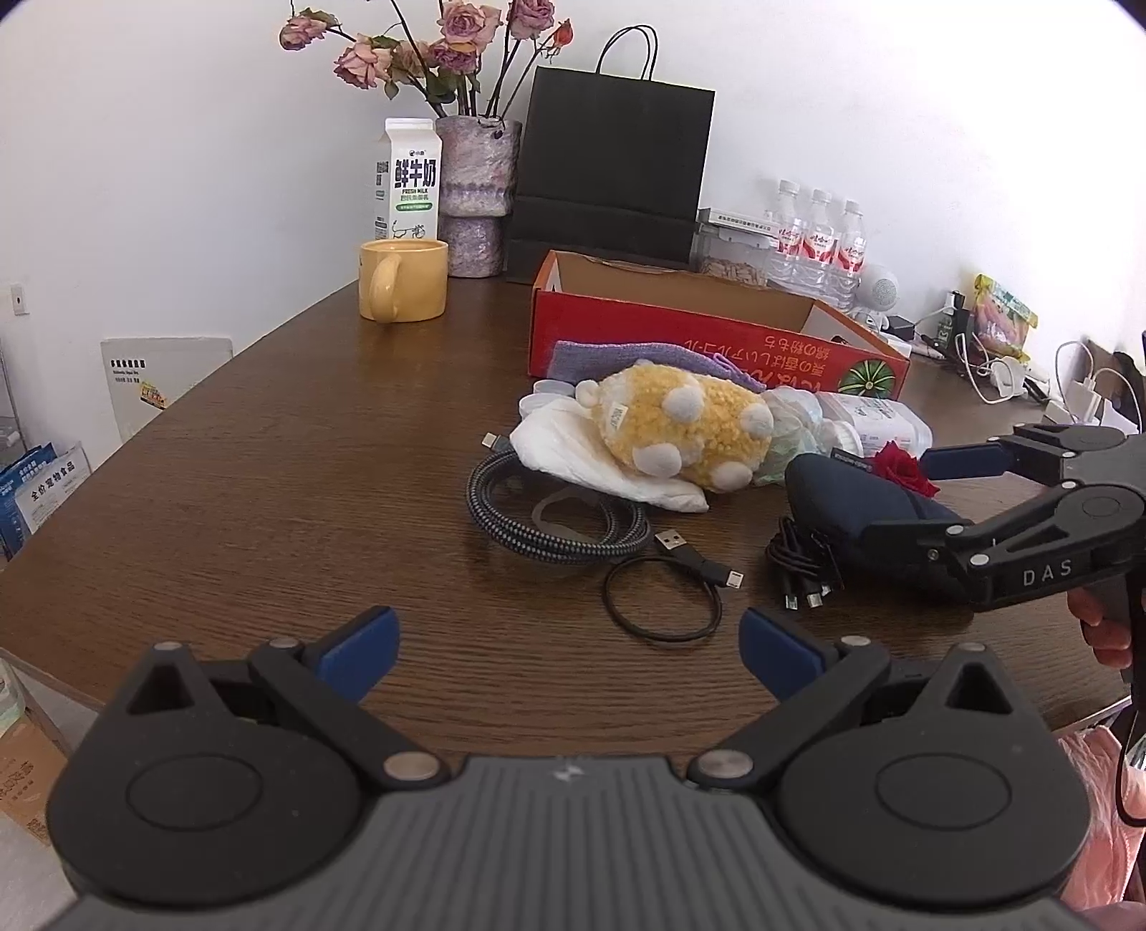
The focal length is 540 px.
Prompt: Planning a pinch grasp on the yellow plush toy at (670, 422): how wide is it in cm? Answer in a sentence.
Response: I'd put it at 5.3 cm.

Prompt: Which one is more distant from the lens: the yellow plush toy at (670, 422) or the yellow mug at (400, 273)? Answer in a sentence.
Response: The yellow mug is farther.

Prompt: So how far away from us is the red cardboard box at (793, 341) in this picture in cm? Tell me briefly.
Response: 38.3 cm.

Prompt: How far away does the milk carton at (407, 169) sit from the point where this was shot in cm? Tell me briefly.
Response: 58.6 cm or so.

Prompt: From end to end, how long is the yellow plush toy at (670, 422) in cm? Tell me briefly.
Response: Best guess, 10.5 cm.

